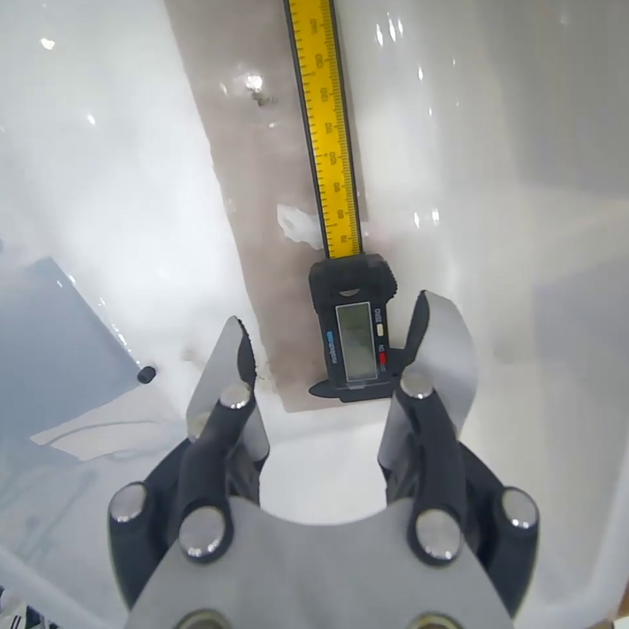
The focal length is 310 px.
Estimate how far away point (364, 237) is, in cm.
13.2
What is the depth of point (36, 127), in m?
0.116
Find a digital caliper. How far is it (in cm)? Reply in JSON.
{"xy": [354, 336], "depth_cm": 12.6}
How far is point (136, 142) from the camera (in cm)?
11.9
